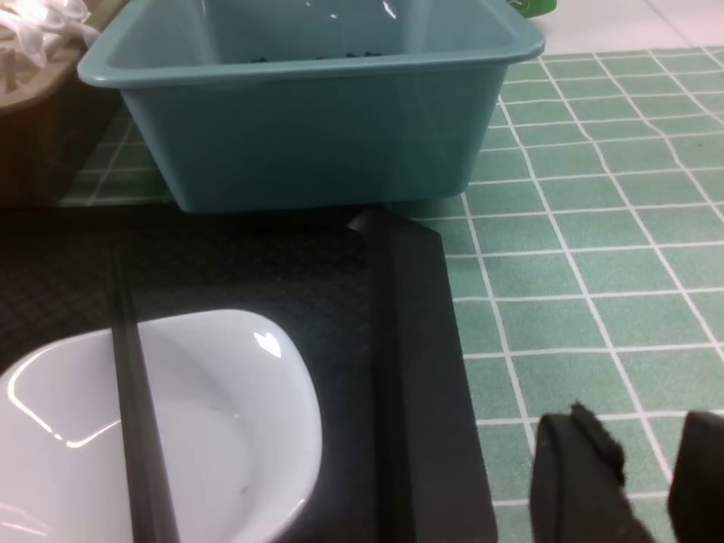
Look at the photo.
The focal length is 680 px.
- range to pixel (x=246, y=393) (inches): 11.1
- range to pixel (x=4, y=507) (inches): 9.4
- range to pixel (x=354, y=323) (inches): 13.5
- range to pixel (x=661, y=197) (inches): 16.9
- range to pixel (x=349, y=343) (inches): 13.1
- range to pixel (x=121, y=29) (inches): 15.5
